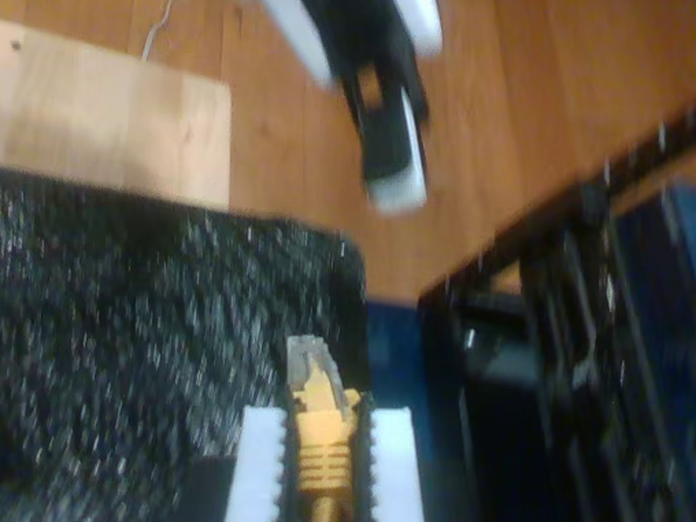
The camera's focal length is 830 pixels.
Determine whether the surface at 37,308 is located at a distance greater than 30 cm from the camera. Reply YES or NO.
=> YES
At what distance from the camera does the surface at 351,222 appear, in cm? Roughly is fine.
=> 185 cm
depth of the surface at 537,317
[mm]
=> 538 mm
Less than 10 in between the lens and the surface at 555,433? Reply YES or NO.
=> NO
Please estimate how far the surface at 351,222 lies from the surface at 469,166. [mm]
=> 420 mm
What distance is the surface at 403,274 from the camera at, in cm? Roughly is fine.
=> 186 cm
